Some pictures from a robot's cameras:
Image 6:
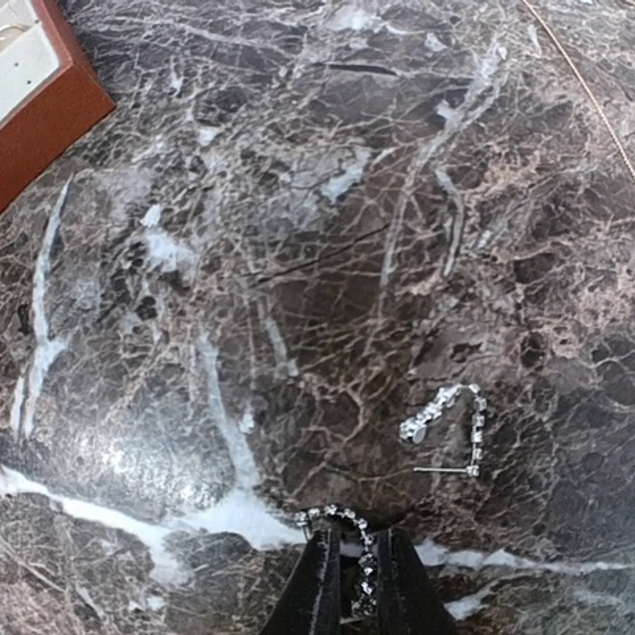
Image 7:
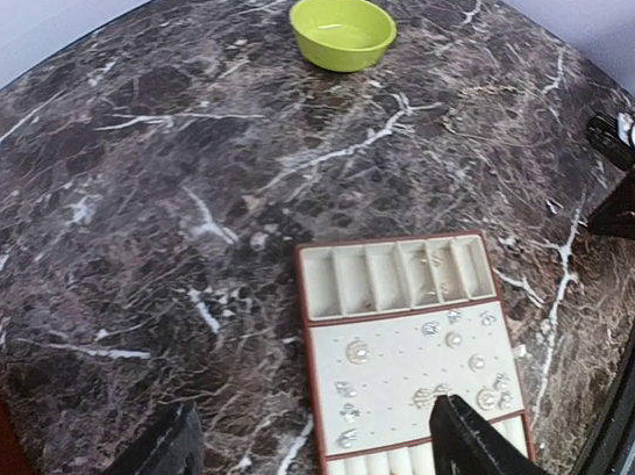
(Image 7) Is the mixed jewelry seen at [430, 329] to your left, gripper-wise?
no

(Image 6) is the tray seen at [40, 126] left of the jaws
yes

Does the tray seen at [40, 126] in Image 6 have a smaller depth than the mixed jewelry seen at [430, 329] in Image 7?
yes

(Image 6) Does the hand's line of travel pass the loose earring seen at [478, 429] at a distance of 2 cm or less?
no

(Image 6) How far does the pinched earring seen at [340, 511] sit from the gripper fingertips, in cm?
about 1.0 cm

